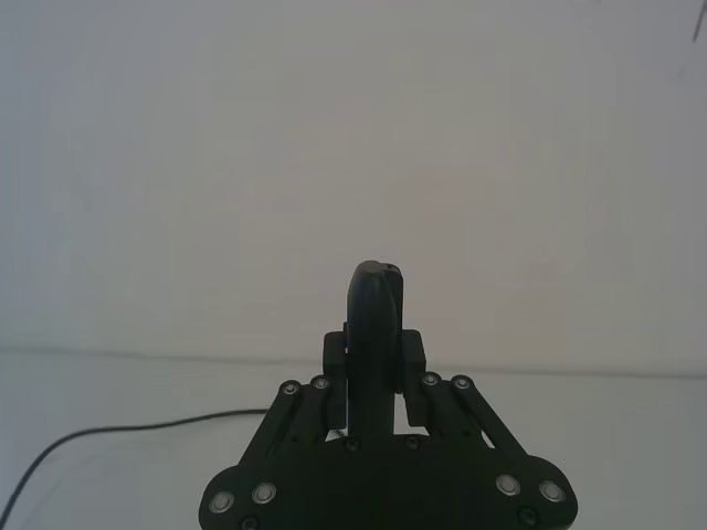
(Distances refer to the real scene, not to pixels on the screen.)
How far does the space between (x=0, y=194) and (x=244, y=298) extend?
34.4 centimetres

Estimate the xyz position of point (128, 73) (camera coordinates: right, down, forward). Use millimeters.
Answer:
(-234, -198, 443)

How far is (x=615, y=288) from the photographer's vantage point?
1.363ft

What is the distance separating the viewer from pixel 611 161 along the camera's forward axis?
376mm

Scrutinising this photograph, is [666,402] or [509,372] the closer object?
[666,402]

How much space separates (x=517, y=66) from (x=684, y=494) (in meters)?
0.344

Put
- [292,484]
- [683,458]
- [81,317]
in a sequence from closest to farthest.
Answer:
[292,484] → [683,458] → [81,317]

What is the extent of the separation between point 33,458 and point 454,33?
559 millimetres

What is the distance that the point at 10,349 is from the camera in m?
0.656

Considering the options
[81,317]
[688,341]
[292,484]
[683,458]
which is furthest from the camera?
[81,317]

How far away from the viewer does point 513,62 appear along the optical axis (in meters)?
0.363

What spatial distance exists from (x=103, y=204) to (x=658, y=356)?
0.634 meters

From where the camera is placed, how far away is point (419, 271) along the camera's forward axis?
1.498 feet

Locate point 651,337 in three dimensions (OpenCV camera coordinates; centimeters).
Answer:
(29.2, 7.2, 42.5)

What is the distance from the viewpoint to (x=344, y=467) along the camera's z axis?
0.351ft

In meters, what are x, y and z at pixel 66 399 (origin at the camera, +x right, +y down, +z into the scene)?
(-0.345, 0.161, 0.514)

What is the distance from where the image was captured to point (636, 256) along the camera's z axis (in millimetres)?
400

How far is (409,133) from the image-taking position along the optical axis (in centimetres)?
40.5

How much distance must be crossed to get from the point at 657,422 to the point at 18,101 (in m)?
0.721

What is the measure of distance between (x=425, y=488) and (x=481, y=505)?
13mm

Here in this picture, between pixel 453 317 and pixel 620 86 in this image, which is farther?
pixel 453 317

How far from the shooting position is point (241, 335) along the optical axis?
1.796 feet

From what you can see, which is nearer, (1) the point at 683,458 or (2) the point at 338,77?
(1) the point at 683,458
